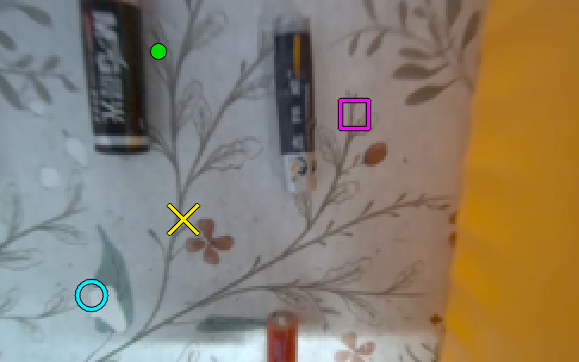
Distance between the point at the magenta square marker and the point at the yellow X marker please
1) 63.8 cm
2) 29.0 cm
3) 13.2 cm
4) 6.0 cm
4
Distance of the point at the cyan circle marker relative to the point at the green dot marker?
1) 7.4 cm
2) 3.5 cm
1
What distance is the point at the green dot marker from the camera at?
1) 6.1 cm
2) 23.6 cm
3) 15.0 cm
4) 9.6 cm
4
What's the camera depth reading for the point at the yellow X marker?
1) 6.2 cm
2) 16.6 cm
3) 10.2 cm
3
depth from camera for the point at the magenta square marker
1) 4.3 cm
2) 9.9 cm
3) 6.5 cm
2
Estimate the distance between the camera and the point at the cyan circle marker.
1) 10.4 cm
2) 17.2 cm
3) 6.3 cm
1
